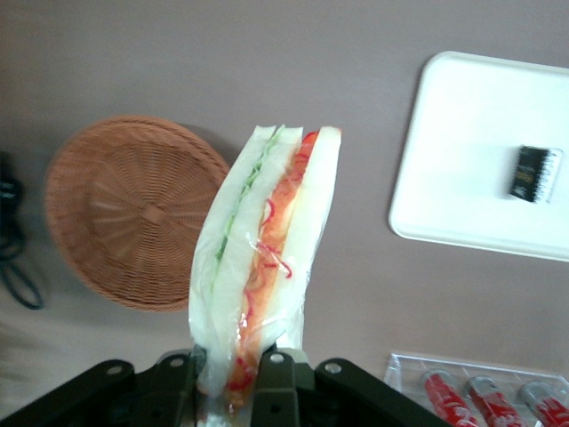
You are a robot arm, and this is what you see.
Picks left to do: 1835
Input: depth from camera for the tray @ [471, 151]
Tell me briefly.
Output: About 49.7 cm from the camera.
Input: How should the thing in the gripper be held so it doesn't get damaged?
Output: Gently, without squeezing it
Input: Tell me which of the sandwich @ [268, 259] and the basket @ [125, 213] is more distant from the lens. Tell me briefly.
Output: My answer is the basket.
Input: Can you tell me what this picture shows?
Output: A black gripper holds a wrapped sandwich above a grey surface with a woven basket, a white tray holding a small black packet, and a clear container of red cans.
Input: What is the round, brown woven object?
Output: It is a shallow wicker basket.
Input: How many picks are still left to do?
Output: 1835 picks
